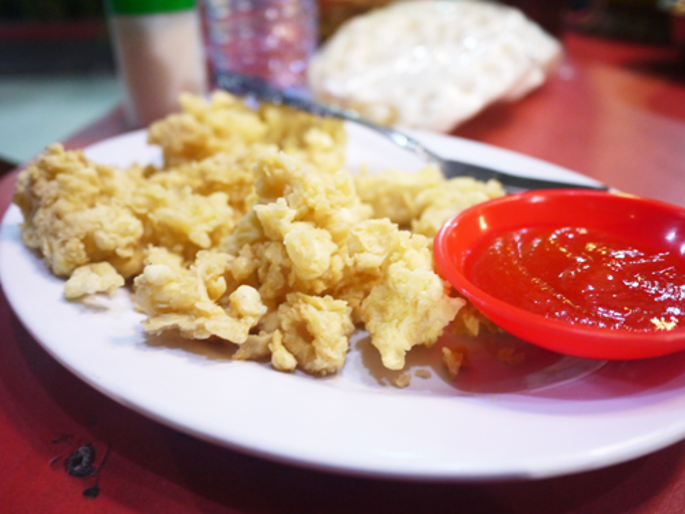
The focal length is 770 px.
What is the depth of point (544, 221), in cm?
21.8
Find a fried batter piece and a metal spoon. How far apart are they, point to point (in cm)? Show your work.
Fried batter piece: at (245, 132), depth: about 27.5 cm
Metal spoon: at (393, 135), depth: about 28.2 cm
Gap across the image: about 5.4 cm
Depth gap = 28.2 - 27.5 = 0.7 cm
Distance = sqrt(gap across the image^2 + depth gap^2) = sqrt(5.4^2 + 0.7^2) = 5.4 cm
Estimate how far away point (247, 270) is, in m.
0.200
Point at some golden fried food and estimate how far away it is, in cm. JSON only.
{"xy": [252, 237], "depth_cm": 20.5}
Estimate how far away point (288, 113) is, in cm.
28.6
